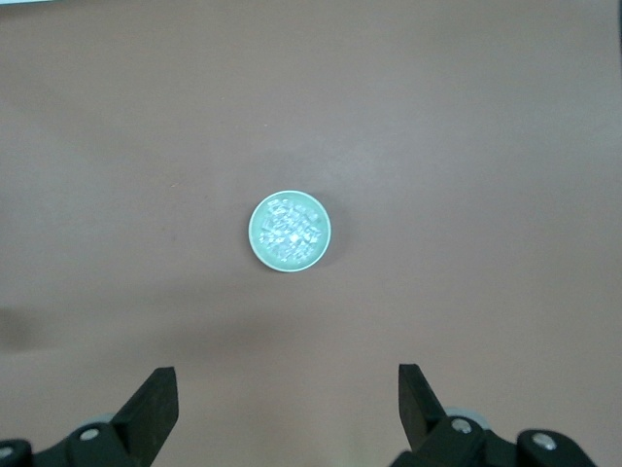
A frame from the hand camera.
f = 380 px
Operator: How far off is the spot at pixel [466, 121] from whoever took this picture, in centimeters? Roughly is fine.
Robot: Close to 68 cm.
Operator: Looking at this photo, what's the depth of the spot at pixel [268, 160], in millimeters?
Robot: The depth is 664 mm.
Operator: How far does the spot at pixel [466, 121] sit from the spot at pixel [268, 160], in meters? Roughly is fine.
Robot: About 0.37 m apart.
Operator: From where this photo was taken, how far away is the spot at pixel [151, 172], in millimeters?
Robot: It's about 655 mm away.
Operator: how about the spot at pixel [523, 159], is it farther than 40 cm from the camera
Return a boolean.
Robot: true
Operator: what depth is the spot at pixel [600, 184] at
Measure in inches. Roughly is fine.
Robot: Estimated at 28 in.
